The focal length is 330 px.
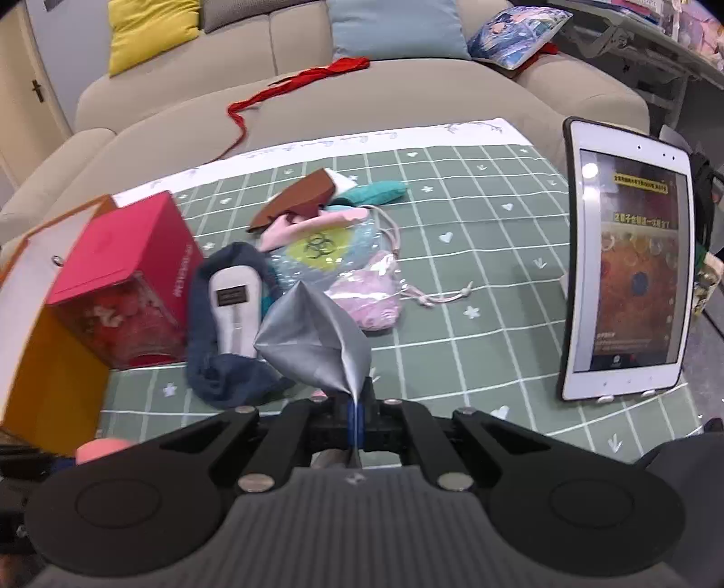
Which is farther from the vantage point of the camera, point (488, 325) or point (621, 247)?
point (488, 325)

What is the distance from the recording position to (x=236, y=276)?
11.49 inches

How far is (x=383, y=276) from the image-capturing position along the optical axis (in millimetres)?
283

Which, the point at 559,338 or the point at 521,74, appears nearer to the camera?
the point at 559,338

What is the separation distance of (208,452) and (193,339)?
23.2 cm

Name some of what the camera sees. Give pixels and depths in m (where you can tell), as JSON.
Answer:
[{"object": "silver-grey cloth", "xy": [312, 344], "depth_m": 0.137}, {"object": "tablet", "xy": [629, 267], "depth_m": 0.186}, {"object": "clear bag", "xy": [376, 299]}, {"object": "beige sofa", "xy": [317, 91], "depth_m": 0.685}]

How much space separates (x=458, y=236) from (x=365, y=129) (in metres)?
0.33

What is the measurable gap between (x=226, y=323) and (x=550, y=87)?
91.1 centimetres

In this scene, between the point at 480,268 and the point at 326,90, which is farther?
the point at 326,90

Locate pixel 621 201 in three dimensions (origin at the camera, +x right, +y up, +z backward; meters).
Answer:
(0.187, 0.073, -0.177)

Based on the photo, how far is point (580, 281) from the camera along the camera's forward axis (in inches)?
7.63

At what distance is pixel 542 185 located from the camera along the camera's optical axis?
39.3 centimetres

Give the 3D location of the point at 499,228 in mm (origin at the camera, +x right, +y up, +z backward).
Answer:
(157, 84, -346)

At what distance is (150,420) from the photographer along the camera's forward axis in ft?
0.83

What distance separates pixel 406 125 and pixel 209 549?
0.64 m

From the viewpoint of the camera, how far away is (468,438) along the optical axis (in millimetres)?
76

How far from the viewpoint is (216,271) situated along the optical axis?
0.987ft

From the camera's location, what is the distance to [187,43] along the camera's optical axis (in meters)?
0.86
